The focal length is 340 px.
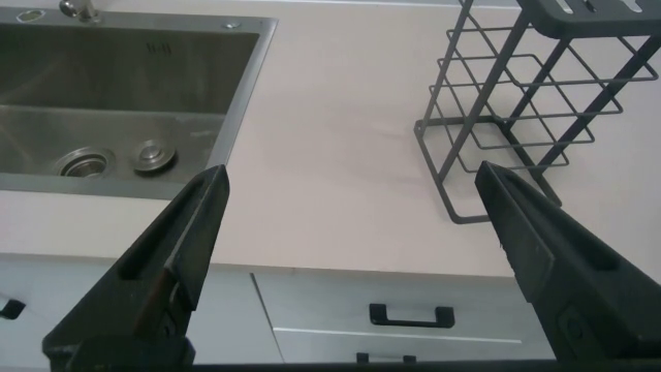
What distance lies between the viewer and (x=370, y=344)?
500mm

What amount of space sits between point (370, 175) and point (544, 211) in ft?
0.831

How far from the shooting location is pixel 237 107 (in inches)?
16.29

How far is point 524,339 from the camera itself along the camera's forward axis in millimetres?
468

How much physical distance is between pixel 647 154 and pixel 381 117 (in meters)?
0.302

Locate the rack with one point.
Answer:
(527, 114)

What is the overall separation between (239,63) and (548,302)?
1.907 ft

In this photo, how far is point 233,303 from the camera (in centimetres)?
37.8

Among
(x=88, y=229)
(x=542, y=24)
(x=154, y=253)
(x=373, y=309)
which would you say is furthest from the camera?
(x=373, y=309)

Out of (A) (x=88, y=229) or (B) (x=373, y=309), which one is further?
(B) (x=373, y=309)

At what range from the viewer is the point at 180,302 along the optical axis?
0.086m

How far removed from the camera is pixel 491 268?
298mm

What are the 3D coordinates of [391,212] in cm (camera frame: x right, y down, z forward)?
(6.1, 1.9, 32.8)

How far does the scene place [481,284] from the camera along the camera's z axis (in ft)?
1.016

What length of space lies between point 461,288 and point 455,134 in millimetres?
168

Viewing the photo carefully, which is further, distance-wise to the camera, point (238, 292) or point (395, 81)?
point (395, 81)

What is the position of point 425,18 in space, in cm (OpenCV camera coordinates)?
(17.2, -31.3, 59.6)

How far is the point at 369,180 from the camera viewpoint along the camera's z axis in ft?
1.136
